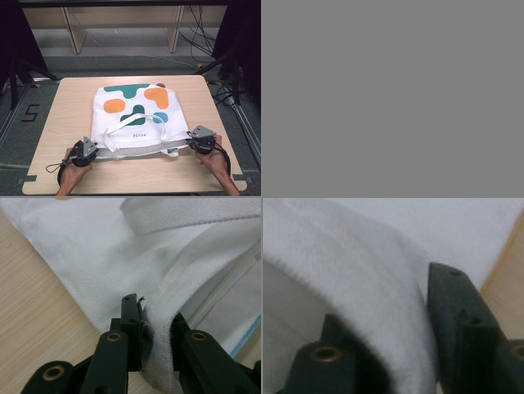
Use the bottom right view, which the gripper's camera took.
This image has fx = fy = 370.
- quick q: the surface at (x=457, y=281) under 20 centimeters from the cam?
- Yes.
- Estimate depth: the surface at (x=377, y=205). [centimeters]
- 17.8 centimeters.
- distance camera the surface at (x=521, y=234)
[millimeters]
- 202 millimeters.
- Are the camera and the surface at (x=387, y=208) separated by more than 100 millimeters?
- Yes.
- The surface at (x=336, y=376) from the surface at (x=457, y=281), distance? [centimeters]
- 4.4 centimeters.
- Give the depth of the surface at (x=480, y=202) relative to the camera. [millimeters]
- 196 millimeters.
